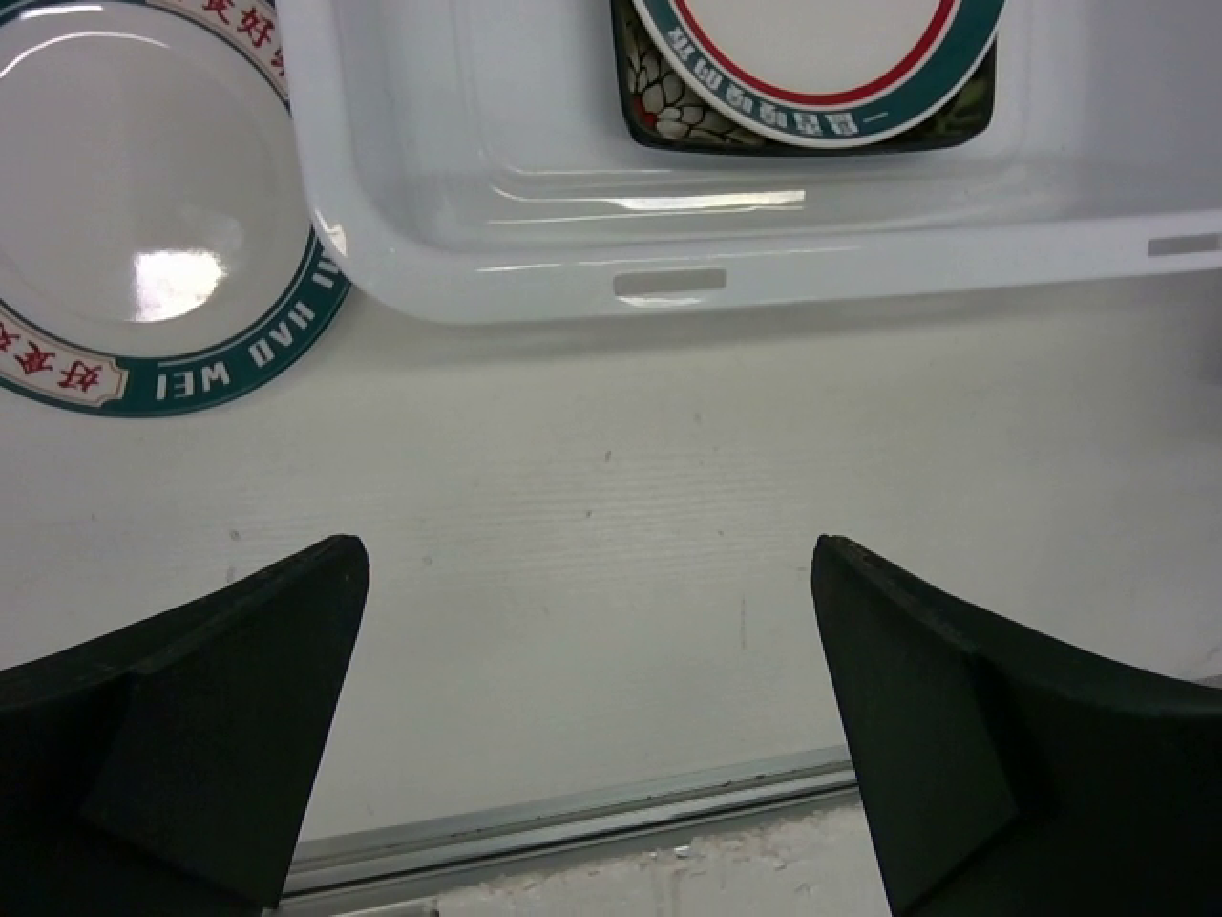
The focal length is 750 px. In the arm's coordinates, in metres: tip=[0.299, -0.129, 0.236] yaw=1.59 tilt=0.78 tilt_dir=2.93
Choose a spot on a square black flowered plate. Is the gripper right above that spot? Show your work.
Square black flowered plate: at (669, 115)
Going straight down, the gripper lands at: (502, 444)
Error right in the image ≈ 0.075 m
Error up in the image ≈ 0.151 m
Image right, in the arm's axes = (cos(yaw), sin(yaw)) = (cos(1.59), sin(1.59)) = (-0.019, 1.000)
Image up, in the arm's axes = (-sin(yaw), cos(yaw)) = (-1.000, -0.019)
Move = error right × image right + error up × image up = 0.075 × (-0.019, 1.000) + 0.151 × (-1.000, -0.019) = (-0.152, 0.072) m
New position = tip + move = (0.299, -0.129) + (-0.152, 0.072) = (0.147, -0.057) m
Distance to move = √((-0.152)² + 0.072²) = 0.168 m
Lined up (within 0.02 m)? 0.168 ≥ 0.02, so no
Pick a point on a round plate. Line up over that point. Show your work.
Round plate: at (167, 276)
Going straight down, the gripper lands at: (502, 444)
Error right in the image ≈ -0.146 m
Error up in the image ≈ 0.080 m
Image right, in the arm's axes = (cos(yaw), sin(yaw)) = (cos(1.59), sin(1.59)) = (-0.019, 1.000)
Image up, in the arm's axes = (-sin(yaw), cos(yaw)) = (-1.000, -0.019)
Move = error right × image right + error up × image up = -0.146 × (-0.019, 1.000) + 0.080 × (-1.000, -0.019) = (-0.077, -0.148) m
New position = tip + move = (0.299, -0.129) + (-0.077, -0.148) = (0.222, -0.277) m
Distance to move = √((-0.077)² + (-0.148)²) = 0.167 m
Lined up to begin with (within 0.02 m)? 0.167 ≥ 0.02, so no
